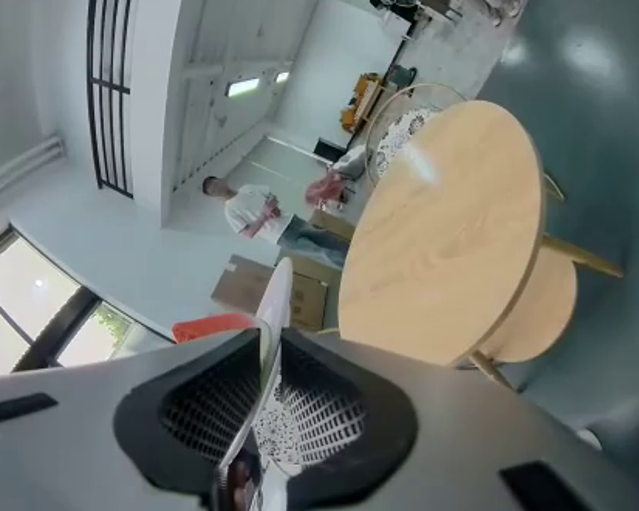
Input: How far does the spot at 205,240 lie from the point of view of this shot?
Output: About 116.5 in.
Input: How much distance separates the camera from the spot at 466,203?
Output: About 13.5 in.
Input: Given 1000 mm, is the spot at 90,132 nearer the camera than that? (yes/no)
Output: No.
